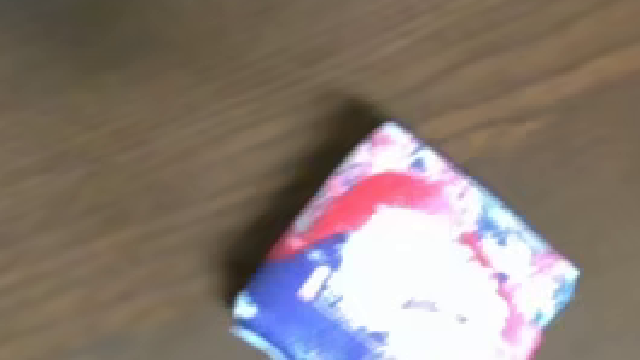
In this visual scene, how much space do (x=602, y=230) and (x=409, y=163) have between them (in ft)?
0.47

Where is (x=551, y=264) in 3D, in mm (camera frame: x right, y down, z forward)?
(113, 41, 375)

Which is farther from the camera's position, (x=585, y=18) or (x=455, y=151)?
(x=585, y=18)

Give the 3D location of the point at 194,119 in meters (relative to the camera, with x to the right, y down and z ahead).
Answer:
(-0.067, -0.032, 0.436)

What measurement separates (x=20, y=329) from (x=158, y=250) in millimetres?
78

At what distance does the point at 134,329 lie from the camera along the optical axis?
0.41m

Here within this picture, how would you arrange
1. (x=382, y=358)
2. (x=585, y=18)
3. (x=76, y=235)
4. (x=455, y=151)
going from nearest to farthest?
(x=382, y=358) < (x=76, y=235) < (x=455, y=151) < (x=585, y=18)

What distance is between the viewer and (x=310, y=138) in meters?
0.44

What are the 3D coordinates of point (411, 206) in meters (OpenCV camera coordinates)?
(0.044, 0.013, 0.371)

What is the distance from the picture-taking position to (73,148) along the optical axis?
16.71 inches

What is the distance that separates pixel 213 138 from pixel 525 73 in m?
0.19

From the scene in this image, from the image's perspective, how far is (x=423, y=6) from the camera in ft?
1.53

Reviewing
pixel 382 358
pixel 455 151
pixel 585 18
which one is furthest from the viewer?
pixel 585 18

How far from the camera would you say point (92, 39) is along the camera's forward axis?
1.444 feet

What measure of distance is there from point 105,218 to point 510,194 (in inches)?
8.79

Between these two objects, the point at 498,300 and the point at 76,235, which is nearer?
the point at 498,300

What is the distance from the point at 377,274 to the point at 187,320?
0.11 meters

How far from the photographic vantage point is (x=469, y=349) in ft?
1.17

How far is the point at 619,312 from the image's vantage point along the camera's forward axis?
43.5 cm

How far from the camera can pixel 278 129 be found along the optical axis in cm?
44.0

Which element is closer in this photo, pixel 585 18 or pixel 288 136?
pixel 288 136

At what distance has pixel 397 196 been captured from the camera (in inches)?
14.69

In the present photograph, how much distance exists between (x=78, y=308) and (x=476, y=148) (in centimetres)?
23.3
